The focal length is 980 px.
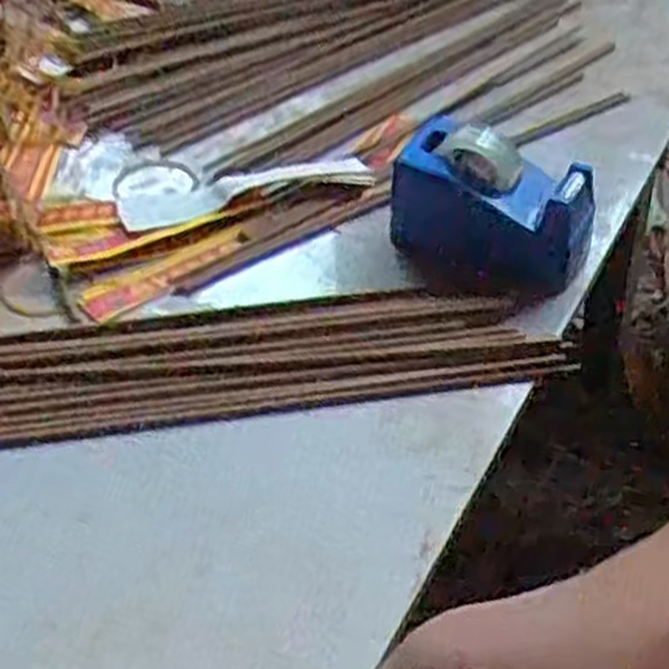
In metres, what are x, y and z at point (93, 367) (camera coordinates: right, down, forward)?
(-0.103, 0.015, 0.455)

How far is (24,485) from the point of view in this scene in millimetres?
419

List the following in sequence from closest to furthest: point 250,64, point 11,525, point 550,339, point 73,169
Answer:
1. point 11,525
2. point 550,339
3. point 73,169
4. point 250,64

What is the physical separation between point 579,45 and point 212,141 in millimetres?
256

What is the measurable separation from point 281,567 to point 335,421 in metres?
0.073

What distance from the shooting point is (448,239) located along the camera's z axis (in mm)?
497

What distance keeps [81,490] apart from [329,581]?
0.109 meters

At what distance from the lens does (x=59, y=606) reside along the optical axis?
1.251 ft

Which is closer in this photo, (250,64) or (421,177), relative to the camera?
(421,177)

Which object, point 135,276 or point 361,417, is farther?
point 135,276

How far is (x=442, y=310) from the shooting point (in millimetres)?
467

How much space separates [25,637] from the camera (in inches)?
14.77

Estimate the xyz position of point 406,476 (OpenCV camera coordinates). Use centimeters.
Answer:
(3.1, 6.0, 41.3)

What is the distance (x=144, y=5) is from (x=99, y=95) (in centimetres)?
11.6

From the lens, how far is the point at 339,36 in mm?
672

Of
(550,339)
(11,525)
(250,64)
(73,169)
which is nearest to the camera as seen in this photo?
(11,525)

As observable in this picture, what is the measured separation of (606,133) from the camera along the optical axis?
586 millimetres

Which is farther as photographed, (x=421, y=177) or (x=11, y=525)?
(x=421, y=177)

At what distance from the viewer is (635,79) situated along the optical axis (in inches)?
24.51

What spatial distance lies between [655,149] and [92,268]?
330 mm

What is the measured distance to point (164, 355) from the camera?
45.9 centimetres

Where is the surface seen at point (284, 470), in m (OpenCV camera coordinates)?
(-0.020, 0.056, 0.417)

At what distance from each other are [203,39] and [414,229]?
0.815 feet
